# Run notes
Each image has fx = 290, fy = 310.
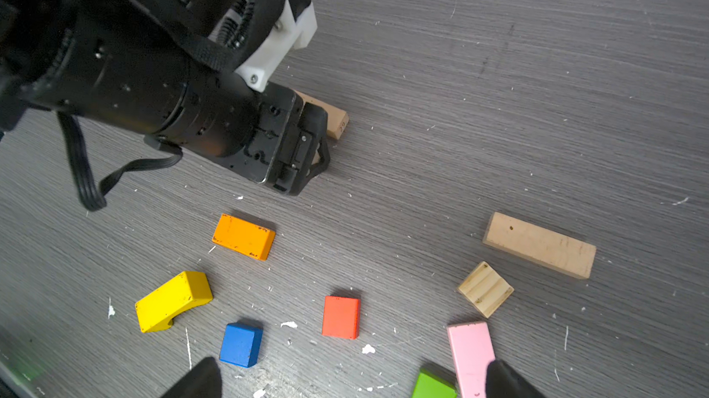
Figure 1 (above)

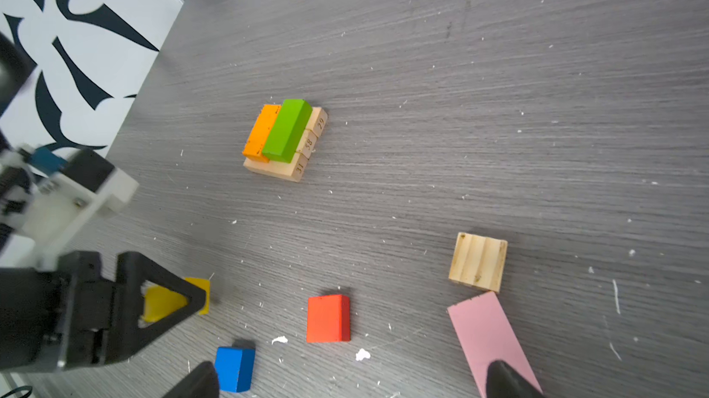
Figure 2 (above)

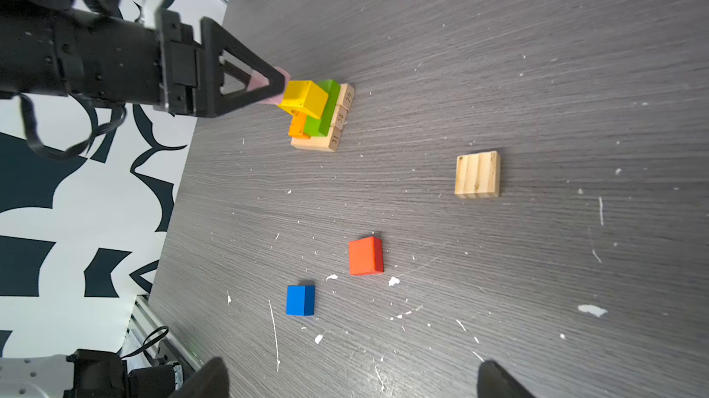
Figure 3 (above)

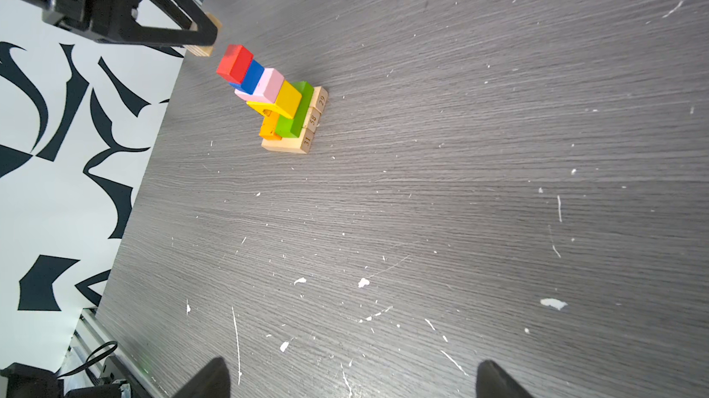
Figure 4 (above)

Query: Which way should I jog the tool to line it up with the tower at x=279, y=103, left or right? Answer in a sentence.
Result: Compared with the jaws, the tower at x=279, y=103 is off to the left.
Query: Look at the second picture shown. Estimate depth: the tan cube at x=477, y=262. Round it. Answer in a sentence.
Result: Seen from the camera, the tan cube at x=477, y=262 lies at a depth of 17 cm.
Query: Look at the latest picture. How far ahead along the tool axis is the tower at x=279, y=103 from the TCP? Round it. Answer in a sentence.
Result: The gripper's remaining advance to be level with the tower at x=279, y=103 is 26 cm.
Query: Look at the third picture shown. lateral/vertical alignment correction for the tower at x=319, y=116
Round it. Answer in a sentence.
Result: For a straight-on approach to the tower at x=319, y=116, shift the end effector 3 cm left and 3 cm up.
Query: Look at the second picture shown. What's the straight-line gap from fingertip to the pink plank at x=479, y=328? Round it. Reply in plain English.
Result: Straight-line range from the fingertips to the pink plank at x=479, y=328: 10 cm.
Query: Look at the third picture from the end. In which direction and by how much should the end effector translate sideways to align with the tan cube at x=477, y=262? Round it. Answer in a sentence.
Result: To be in line with the tan cube at x=477, y=262, the fingertips should slide 8 cm right.
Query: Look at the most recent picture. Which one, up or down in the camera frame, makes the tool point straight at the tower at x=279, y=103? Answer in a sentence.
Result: In the gripper's camera frame, the direction toward the tower at x=279, y=103 is up.
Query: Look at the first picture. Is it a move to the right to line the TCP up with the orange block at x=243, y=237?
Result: no
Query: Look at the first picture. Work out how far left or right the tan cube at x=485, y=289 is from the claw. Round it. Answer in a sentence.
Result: For the fingers to line up with the tan cube at x=485, y=289, the hand should shift 10 cm right.
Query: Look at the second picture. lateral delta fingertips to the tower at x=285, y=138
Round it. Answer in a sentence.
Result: Seen from the wrist camera, the tower at x=285, y=138 is offset from the fingertips by 6 cm left.
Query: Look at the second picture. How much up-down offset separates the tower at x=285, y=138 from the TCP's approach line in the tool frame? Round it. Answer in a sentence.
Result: On the wrist cam picture, the tower at x=285, y=138 is away from where the fingers aim, vertically, by 2 cm up.
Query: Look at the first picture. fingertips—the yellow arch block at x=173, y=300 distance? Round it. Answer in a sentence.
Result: The yellow arch block at x=173, y=300 is located 23 cm from the end effector's fingertips.
